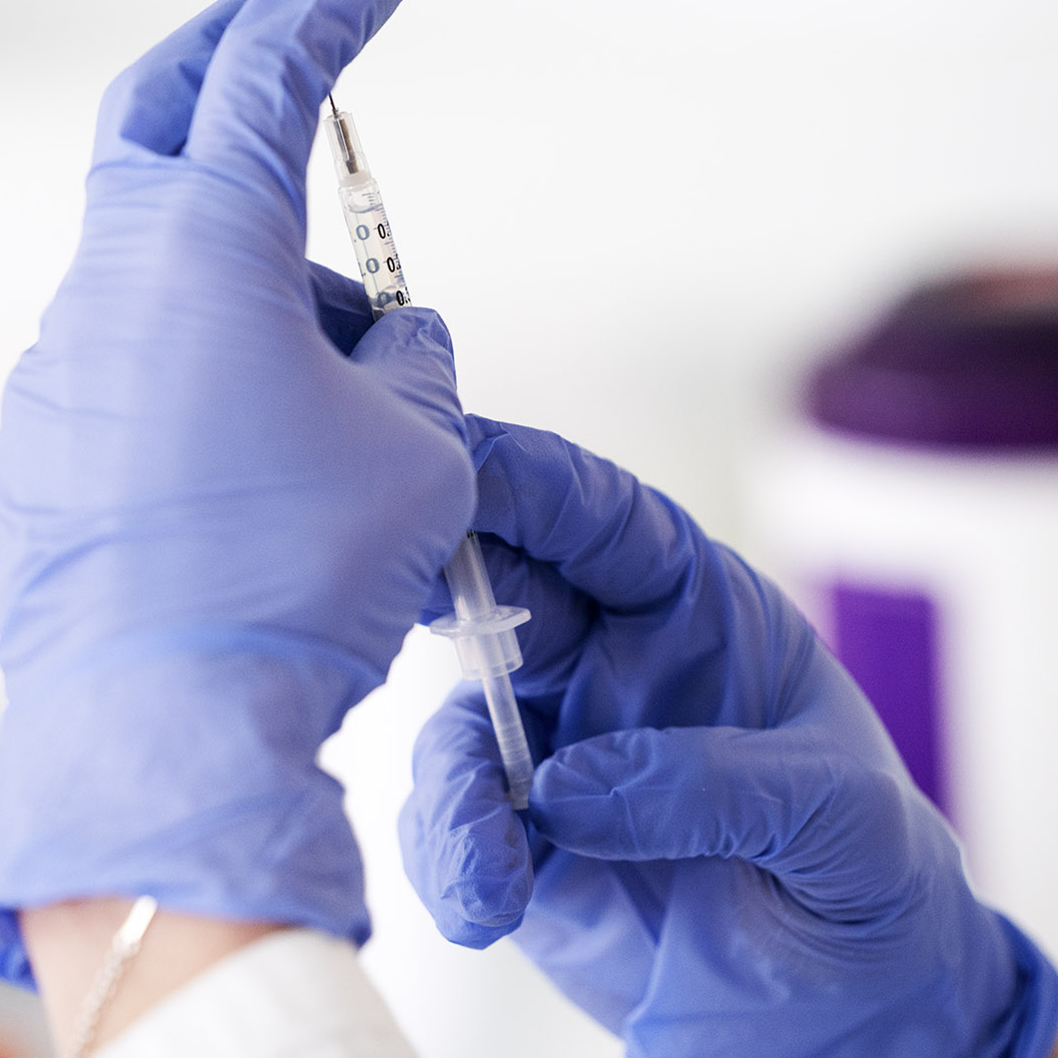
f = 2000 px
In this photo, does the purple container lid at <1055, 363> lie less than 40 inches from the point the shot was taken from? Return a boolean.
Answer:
True
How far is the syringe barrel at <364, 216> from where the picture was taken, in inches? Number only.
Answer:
13.6
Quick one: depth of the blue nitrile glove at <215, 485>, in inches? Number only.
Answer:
11.8
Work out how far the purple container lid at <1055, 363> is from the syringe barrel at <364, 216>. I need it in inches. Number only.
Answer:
12.6
